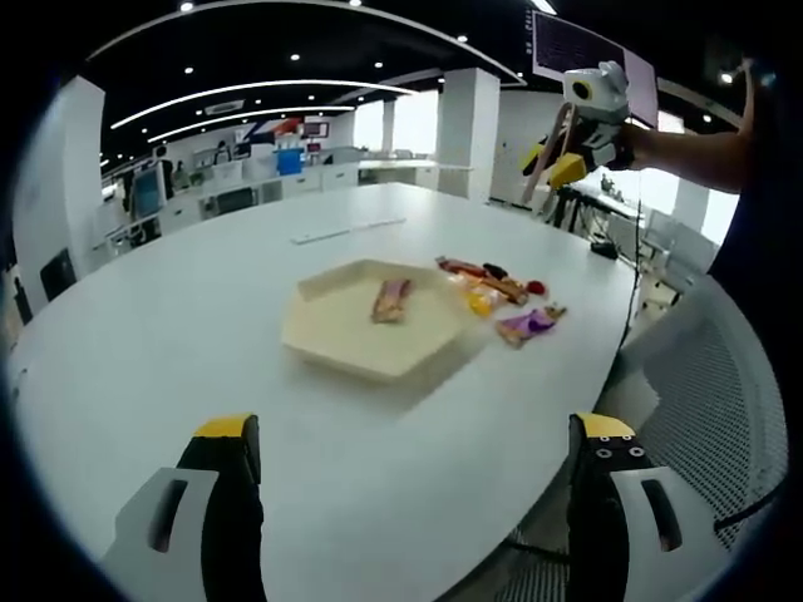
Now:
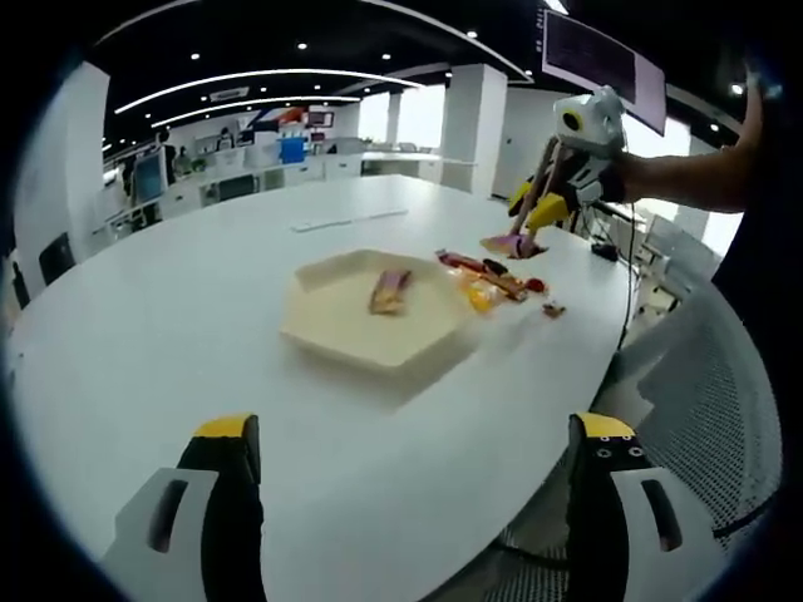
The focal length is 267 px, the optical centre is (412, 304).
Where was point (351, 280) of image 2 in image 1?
[353, 290]
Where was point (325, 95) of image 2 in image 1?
[320, 106]
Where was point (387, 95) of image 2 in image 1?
[380, 104]
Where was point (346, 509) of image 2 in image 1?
[354, 517]
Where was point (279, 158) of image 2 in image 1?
[276, 170]
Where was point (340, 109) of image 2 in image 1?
[335, 119]
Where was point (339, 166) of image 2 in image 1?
[336, 176]
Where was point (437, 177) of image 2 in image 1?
[434, 183]
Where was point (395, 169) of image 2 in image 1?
[392, 177]
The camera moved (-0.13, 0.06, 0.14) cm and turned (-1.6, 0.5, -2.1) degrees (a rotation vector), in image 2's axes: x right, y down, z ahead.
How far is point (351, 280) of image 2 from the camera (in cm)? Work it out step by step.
In image 1: (353, 290)
Lens distortion: small
With the camera's turn undone = (353, 290) rotated by (1.6, -0.5, 2.1) degrees = (351, 280)
Disparity in x = 351 − 351 = 0 px, too small to triangulate
Estimated depth ≈ 35.8 cm
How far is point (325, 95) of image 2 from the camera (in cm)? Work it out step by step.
In image 1: (320, 106)
Lens distortion: too large to triangulate
Estimated depth ≈ 525.3 cm
